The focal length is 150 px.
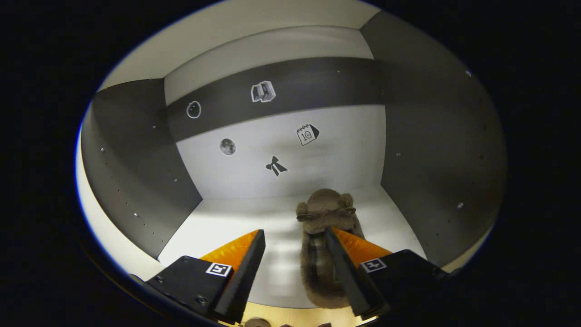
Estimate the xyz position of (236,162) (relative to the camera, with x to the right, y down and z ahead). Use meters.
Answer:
(-0.123, -0.011, 0.310)

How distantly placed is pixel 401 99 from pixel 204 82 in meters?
0.383

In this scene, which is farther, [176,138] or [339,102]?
[176,138]

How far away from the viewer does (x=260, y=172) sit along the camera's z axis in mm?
316

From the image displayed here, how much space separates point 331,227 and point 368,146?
8.48 inches

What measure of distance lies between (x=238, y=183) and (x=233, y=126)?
0.157 meters

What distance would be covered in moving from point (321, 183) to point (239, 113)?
0.242 meters

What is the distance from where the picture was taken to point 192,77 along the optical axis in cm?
21.4

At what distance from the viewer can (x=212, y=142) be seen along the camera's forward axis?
0.953ft

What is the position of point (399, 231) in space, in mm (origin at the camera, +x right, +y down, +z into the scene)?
(179, 122, 169)

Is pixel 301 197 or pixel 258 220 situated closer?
pixel 258 220

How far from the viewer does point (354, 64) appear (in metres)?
0.192

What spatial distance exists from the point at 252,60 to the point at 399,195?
16.24 inches

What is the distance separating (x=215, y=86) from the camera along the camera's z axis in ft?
0.753

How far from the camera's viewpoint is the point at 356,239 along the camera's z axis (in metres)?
0.104

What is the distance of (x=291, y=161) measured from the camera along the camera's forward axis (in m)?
0.299

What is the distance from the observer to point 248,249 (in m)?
0.096

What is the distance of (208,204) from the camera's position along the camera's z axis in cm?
34.9

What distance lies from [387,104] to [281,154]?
0.247 m

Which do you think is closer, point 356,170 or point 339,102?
point 339,102

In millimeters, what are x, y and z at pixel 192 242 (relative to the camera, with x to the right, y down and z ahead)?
(-207, 179, 210)
